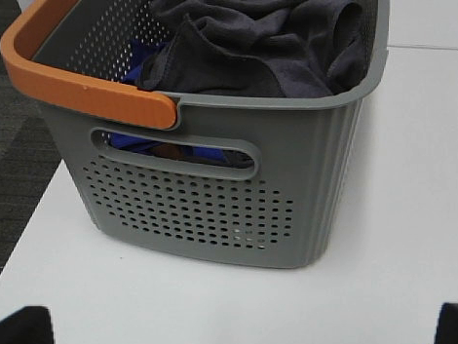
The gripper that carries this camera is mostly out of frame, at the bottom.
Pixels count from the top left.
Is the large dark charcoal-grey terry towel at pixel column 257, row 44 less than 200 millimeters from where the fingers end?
No
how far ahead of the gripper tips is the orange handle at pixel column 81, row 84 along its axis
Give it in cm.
20.7 centimeters
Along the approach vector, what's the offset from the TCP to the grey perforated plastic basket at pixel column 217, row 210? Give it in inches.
9.8 inches
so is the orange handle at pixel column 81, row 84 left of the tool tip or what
Yes
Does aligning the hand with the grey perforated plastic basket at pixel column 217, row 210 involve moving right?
No
